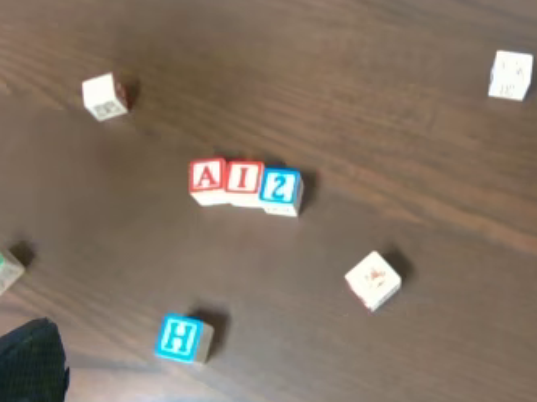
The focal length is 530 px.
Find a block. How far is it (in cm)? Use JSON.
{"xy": [374, 281], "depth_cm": 38.8}
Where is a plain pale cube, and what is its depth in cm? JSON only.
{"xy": [512, 70], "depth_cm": 44.7}
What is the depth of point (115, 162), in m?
0.495
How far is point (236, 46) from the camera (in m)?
0.534
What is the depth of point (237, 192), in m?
0.432
